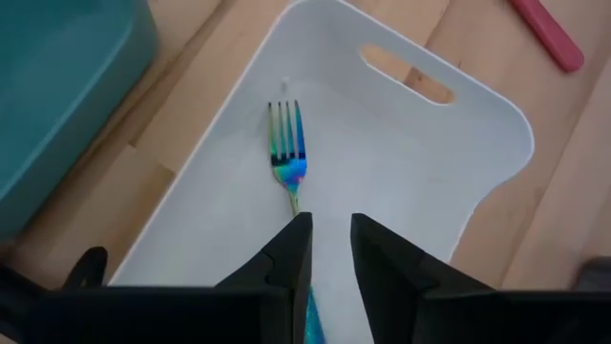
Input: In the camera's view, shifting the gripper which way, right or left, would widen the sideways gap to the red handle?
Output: Left.
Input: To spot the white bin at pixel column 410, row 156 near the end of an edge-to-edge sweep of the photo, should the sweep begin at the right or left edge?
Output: Left.
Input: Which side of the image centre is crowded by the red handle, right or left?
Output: Right.
